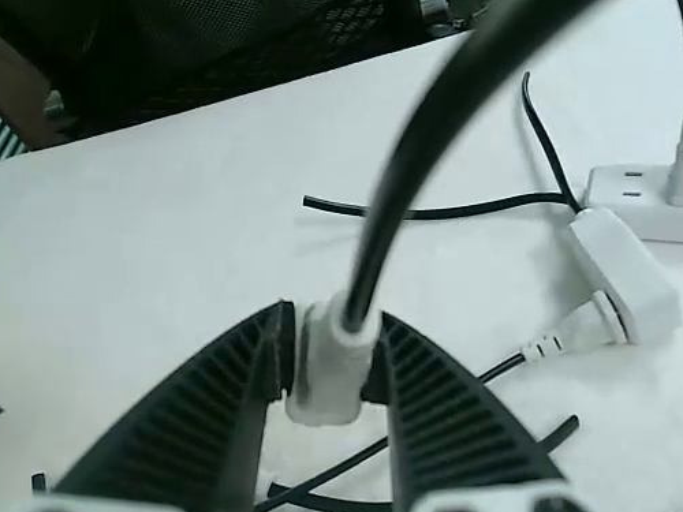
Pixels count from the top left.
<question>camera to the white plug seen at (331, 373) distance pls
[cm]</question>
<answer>12.4 centimeters</answer>
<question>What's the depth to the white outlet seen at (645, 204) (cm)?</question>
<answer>25.7 centimeters</answer>
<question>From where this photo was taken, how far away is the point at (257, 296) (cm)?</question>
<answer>31.1 centimeters</answer>
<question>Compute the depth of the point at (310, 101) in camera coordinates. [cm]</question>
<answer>40.9 centimeters</answer>
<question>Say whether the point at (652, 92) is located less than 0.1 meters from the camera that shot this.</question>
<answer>No</answer>
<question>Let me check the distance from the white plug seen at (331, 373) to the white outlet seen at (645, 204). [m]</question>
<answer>0.191 meters</answer>
